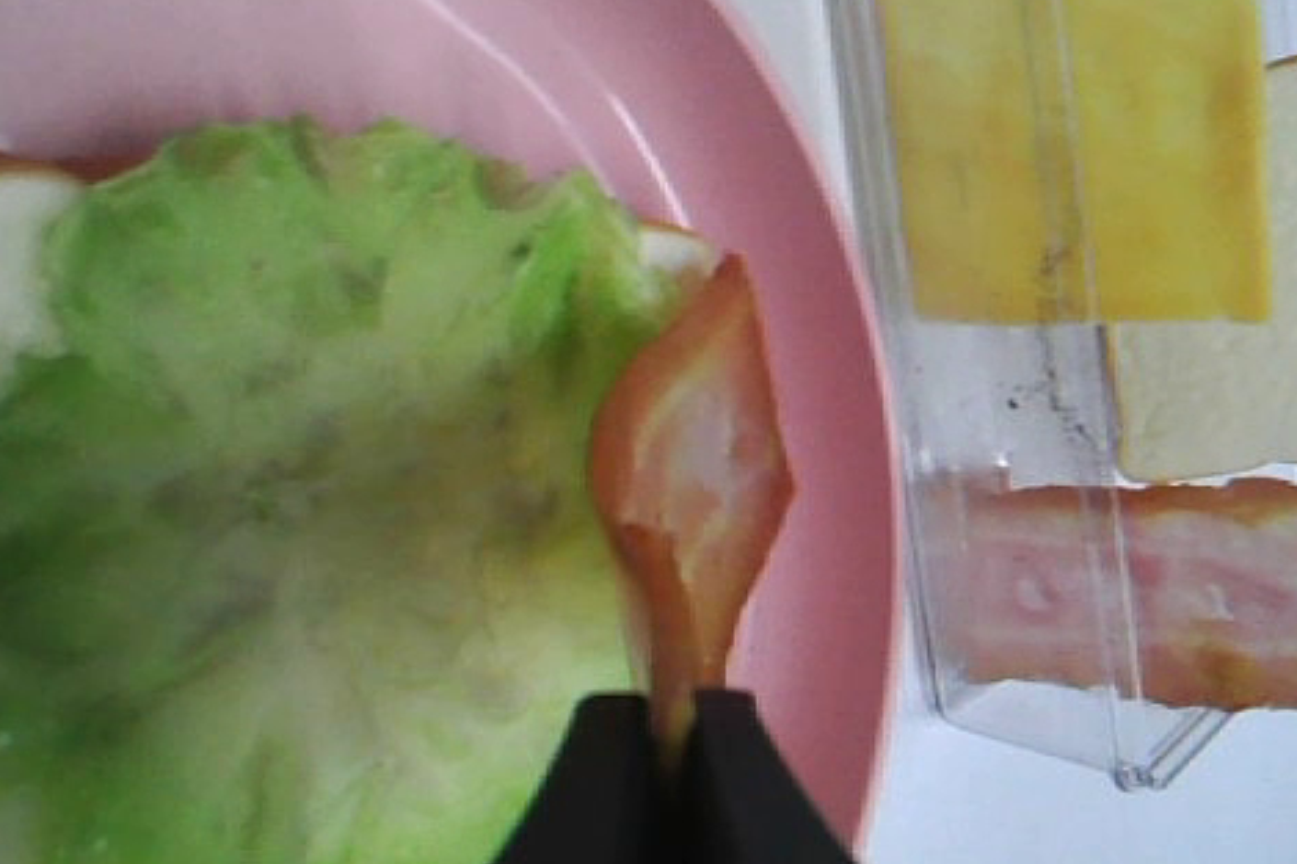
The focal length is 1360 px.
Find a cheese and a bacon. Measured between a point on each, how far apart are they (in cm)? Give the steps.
Cheese: pixel (1130, 186), depth ≈ 25.1 cm
Bacon: pixel (1262, 589), depth ≈ 24.9 cm
Difference in the image plane ≈ 7.7 cm
Depth difference = 25.1 - 24.9 = 0.2 cm
Straight-line distance = sqrt(difference in the image plane^2 + depth difference^2) = sqrt(7.7^2 + 0.2^2) = 7.7 cm
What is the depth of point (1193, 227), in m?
0.245
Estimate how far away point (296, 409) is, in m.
0.158
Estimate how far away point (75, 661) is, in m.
0.139
